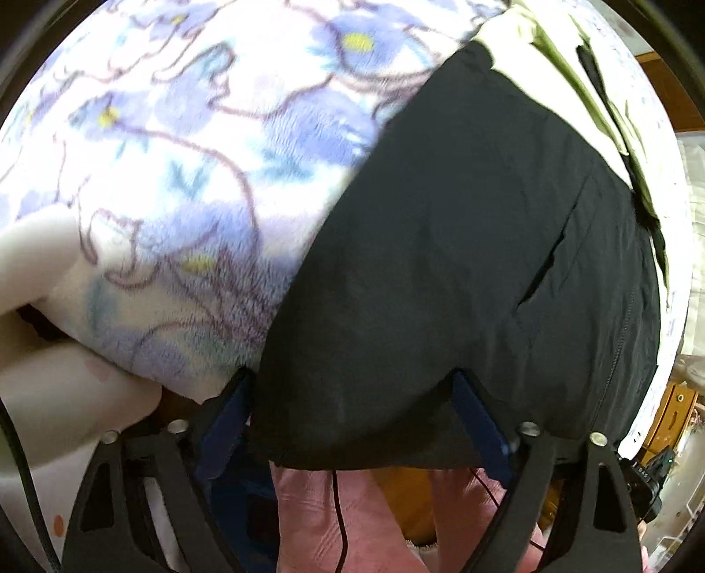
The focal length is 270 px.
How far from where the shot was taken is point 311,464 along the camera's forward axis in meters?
0.119

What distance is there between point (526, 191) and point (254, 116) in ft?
0.494

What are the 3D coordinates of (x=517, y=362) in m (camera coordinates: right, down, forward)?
(0.093, 0.035, 0.128)

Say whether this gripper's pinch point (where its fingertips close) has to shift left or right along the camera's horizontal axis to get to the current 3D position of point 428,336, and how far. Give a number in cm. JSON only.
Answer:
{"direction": "right", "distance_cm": 3.6}

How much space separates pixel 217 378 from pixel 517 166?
19.8 cm

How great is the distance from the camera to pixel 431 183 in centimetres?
11.6

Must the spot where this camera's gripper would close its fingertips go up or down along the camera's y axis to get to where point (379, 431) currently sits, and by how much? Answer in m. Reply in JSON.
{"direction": "down", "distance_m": 0.030}

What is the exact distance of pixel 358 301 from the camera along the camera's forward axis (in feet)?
0.376

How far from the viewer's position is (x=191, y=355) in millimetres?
112

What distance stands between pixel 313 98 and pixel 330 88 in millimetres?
11

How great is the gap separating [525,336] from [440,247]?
7.3 cm

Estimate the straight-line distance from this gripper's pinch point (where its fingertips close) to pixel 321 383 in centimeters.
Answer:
2.0

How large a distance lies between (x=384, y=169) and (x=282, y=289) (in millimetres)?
72

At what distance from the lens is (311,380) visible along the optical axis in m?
0.114

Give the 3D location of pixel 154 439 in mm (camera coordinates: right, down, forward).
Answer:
(-63, 46, 62)

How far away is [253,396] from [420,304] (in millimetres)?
89

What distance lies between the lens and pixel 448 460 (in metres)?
0.129

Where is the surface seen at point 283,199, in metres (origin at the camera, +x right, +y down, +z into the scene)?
(-0.030, -0.044, 0.112)

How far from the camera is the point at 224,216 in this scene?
0.353ft

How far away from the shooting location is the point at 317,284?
0.377ft

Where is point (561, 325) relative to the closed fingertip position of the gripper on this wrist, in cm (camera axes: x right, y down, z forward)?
(13.2, -1.8, 0.1)

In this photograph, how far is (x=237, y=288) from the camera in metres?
0.113
